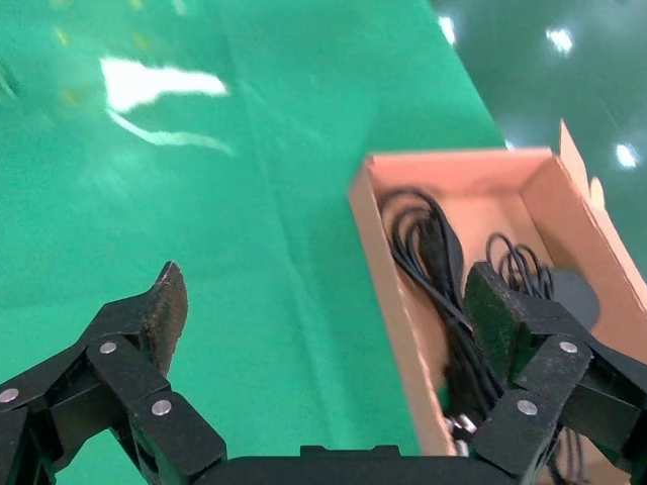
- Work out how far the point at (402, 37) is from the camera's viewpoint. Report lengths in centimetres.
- approx. 49.5 centimetres
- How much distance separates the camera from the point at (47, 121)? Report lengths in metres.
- approx. 0.331 metres
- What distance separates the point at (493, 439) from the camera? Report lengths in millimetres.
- approx. 75 millimetres
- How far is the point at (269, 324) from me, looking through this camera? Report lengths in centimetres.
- approx. 29.9 centimetres
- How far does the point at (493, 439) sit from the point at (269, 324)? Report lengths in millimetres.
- approx. 235 millimetres
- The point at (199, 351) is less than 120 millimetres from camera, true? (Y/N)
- N
